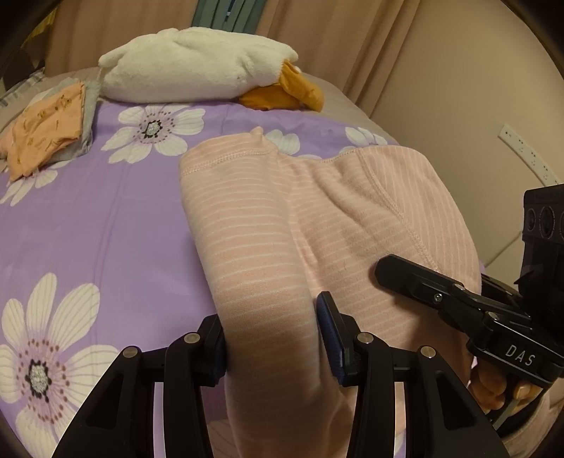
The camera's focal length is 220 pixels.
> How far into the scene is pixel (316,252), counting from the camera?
4.9 inches
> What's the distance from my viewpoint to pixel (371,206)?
5.1 inches
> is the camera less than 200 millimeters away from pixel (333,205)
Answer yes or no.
yes
